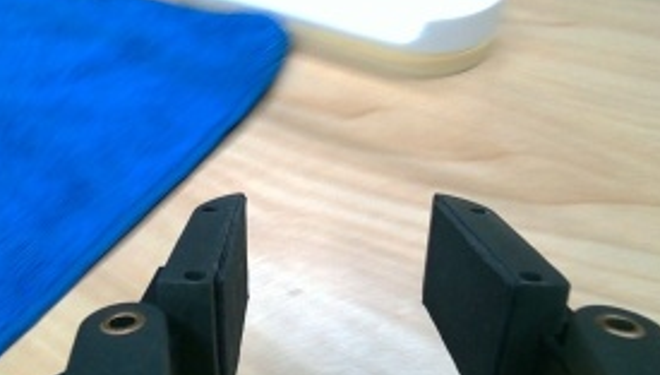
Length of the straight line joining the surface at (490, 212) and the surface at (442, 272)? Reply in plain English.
Just about 1.4 centimetres.
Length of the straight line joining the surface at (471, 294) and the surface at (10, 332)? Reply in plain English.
Just about 13.3 centimetres.
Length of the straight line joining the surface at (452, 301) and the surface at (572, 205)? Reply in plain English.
Just about 10.2 centimetres.
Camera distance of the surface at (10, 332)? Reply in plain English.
The depth is 14.4 centimetres.
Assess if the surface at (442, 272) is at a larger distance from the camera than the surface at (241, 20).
No
